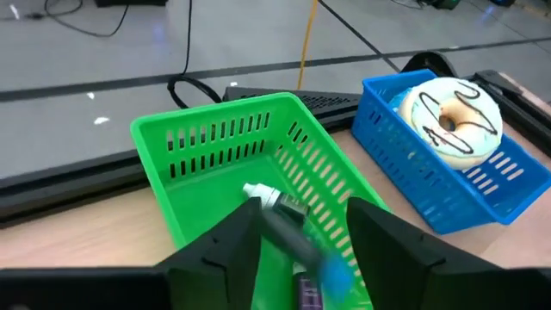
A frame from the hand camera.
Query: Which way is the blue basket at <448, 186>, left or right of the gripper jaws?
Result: Right.
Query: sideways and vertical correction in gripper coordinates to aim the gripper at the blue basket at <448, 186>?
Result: Right 0.116 meters, then down 0.035 meters.
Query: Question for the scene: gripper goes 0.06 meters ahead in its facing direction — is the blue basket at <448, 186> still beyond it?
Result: Yes.
